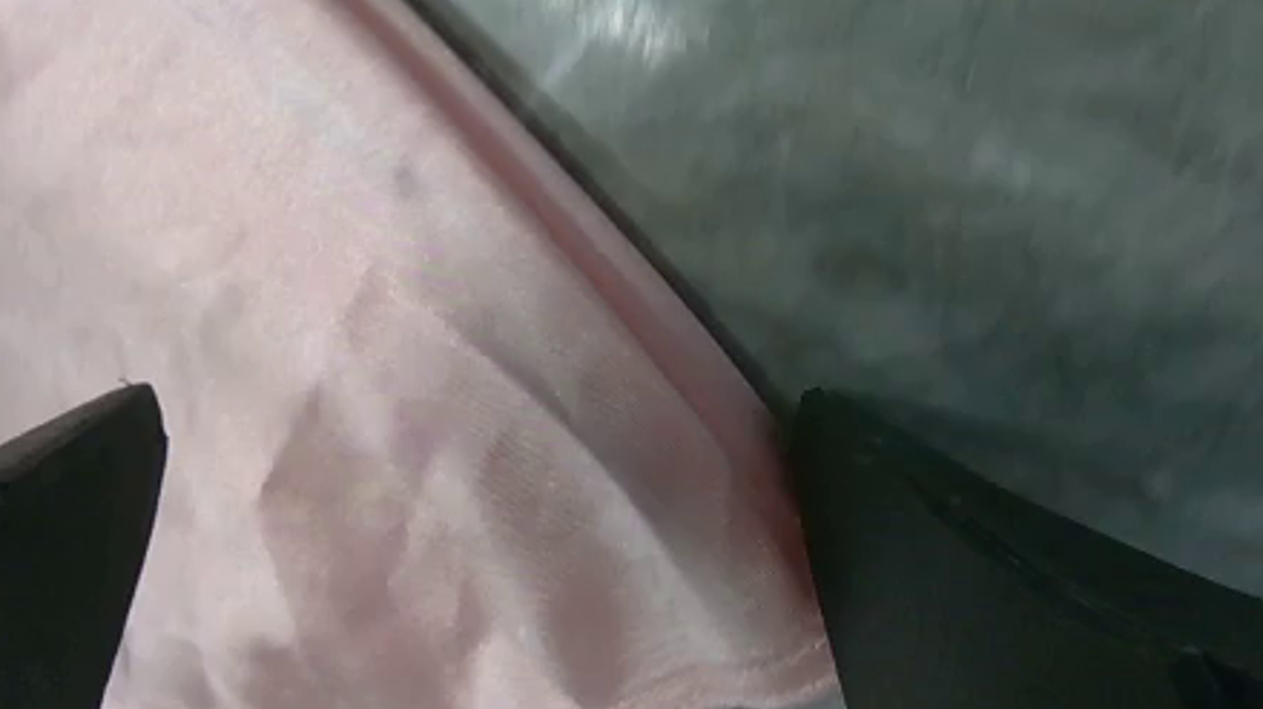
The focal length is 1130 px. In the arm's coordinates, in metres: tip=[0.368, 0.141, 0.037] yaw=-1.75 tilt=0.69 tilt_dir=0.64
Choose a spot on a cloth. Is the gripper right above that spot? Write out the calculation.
Cloth: at (67, 116)
Spot straight below the gripper: (539, 366)
Gap right in the image ≈ -0.098 m
Gap up in the image ≈ 0.023 m
Image right, in the arm's axes = (cos(yaw), sin(yaw)) = (cos(-1.75), sin(-1.75)) = (-0.178, -0.984)
Image up, in the arm's axes = (-sin(yaw), cos(yaw)) = (0.984, -0.178)
Move = gap right × image right + gap up × image up = -0.098 × (-0.178, -0.984) + 0.023 × (0.984, -0.178) = (0.040, 0.092) m
Goal = tip + move = (0.368, 0.141) + (0.040, 0.092) = (0.408, 0.233) m
Length of the move = √(0.040² + 0.092²) = 0.100 m
Lined up (within 0.02 m)? 0.100 ≥ 0.02, so no
